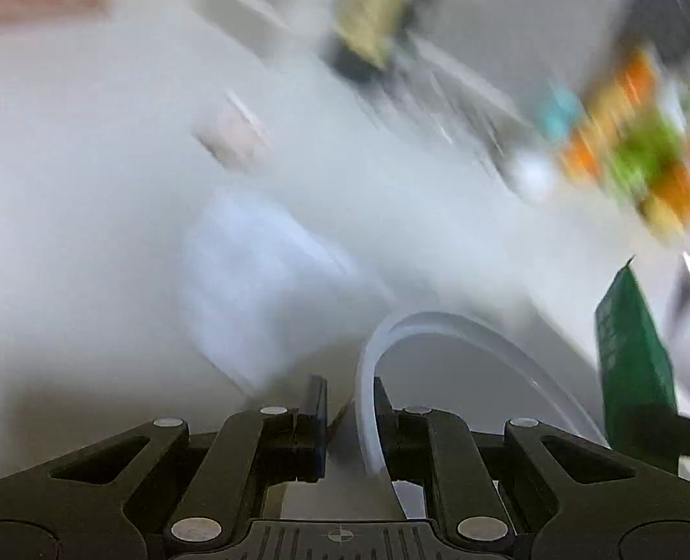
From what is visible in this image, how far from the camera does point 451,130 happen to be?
22.15 inches

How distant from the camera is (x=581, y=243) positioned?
49.9cm

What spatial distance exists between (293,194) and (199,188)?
74mm

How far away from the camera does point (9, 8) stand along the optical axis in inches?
15.75

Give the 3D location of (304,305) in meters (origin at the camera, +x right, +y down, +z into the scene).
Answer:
(-0.025, 0.016, 0.298)

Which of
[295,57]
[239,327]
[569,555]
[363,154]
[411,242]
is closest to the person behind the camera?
[569,555]

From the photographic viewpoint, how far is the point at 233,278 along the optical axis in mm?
292

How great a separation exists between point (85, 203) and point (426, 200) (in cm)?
29.0

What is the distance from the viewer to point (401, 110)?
1.855 ft

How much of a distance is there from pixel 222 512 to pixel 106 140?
1.171ft

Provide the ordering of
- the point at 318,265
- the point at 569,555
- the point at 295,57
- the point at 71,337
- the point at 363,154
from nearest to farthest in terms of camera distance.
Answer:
the point at 569,555, the point at 71,337, the point at 318,265, the point at 363,154, the point at 295,57

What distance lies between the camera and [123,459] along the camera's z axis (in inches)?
3.14

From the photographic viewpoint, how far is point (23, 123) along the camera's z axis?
1.057ft

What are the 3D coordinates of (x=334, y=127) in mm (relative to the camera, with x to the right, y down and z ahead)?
(-10, -155, 476)

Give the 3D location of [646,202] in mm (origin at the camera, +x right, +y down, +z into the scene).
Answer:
(473, -120, 649)

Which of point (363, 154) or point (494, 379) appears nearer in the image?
point (494, 379)

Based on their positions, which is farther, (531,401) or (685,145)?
(685,145)

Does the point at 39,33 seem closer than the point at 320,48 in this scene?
Yes

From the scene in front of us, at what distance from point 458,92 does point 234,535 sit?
619 mm

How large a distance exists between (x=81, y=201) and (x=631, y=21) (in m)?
0.587

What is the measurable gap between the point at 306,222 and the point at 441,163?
213 millimetres

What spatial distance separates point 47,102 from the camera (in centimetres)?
35.1

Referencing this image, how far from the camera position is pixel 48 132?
0.326 metres
